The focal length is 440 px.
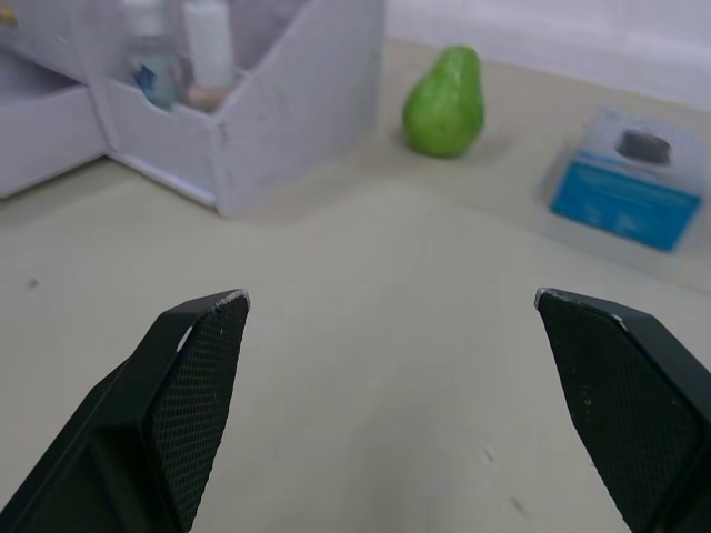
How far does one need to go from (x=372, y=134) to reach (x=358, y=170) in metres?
0.070

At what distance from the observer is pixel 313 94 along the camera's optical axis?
0.313 meters

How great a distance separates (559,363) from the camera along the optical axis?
0.094 meters

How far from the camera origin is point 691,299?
0.841 ft

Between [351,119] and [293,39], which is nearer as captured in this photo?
[293,39]

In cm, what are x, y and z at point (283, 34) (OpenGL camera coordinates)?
(-4.5, 14.4, -27.2)

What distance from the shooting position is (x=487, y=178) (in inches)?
13.90

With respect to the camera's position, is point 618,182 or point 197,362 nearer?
point 197,362

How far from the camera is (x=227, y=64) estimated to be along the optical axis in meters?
0.257

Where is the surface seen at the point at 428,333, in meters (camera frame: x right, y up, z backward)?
(0.036, -0.034, -0.216)

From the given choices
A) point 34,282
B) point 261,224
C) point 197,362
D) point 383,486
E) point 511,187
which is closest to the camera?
point 197,362

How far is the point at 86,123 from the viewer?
1.003 feet

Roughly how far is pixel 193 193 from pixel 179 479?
0.814ft

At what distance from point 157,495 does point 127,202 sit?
27.7 cm

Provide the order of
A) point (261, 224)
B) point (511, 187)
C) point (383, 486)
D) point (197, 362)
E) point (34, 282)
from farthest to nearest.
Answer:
point (511, 187) → point (261, 224) → point (34, 282) → point (383, 486) → point (197, 362)

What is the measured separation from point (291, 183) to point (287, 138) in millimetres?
35

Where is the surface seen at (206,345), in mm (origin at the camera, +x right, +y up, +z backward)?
(-26, -14, -75)

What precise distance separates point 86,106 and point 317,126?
0.530ft

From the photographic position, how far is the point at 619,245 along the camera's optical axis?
0.294 meters

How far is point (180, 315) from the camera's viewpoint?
2.88 inches

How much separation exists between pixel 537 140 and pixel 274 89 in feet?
0.860

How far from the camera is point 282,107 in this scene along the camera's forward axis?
0.291 meters

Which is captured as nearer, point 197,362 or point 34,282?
point 197,362
